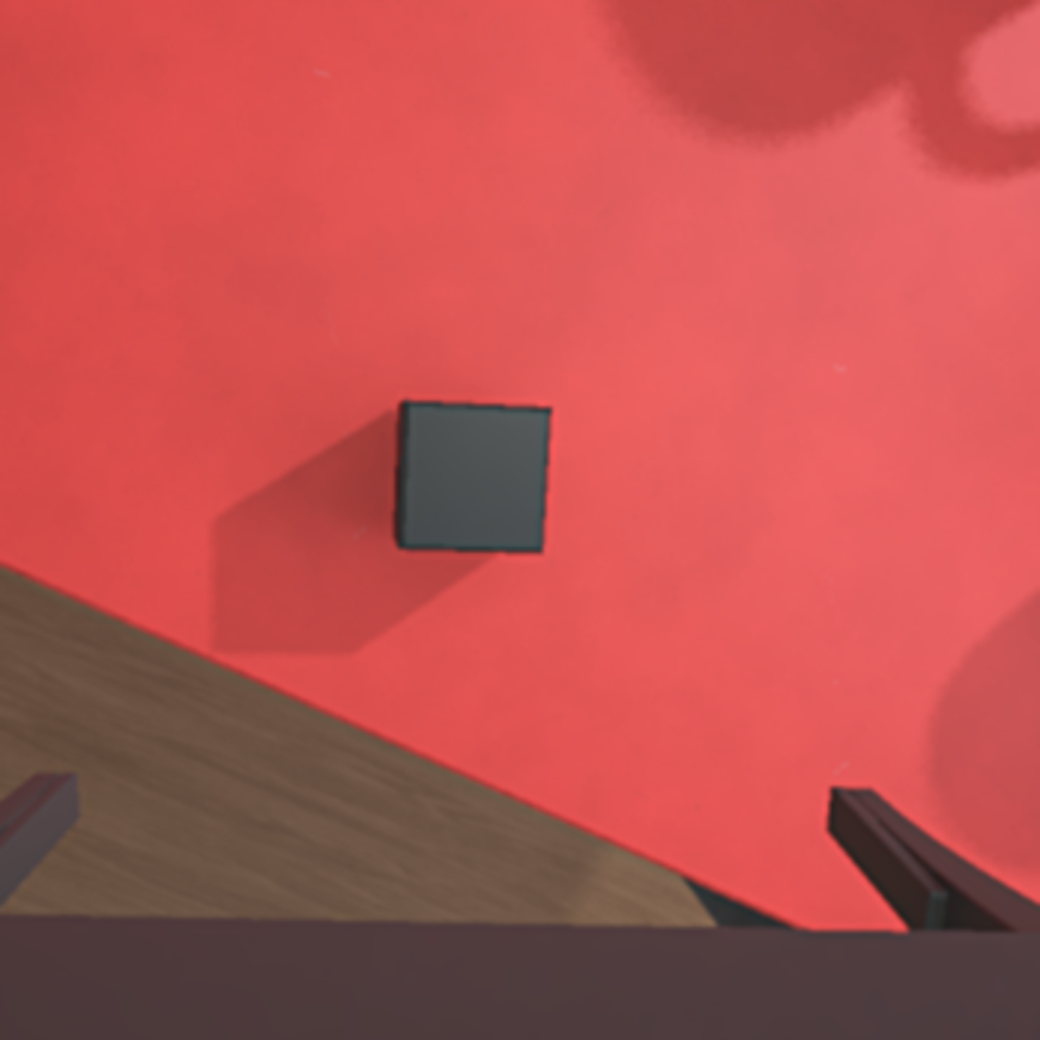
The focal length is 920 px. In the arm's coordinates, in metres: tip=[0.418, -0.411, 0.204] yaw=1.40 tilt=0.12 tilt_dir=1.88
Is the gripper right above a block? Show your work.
Block: at (470, 476)
Spot straight below the gripper: (401, 606)
Gap right in the picture ≈ 0.014 m
Gap up in the picture ≈ 0.037 m
Picture right, in the arm's axes = (cos(yaw), sin(yaw)) = (cos(1.40), sin(1.40)) = (0.170, 0.985)
Picture up, in the arm's axes = (-sin(yaw), cos(yaw)) = (-0.985, 0.170)
Move = gap right × picture right + gap up × picture up = 0.014 × (0.170, 0.985) + 0.037 × (-0.985, 0.170) = (-0.034, 0.020) m
Target = tip + move = (0.418, -0.411) + (-0.034, 0.020) = (0.384, -0.391) m
Length of the move = √((-0.034)² + 0.020²) = 0.039 m
Lined up (within 0.02 m)? 0.039 ≥ 0.02, so no
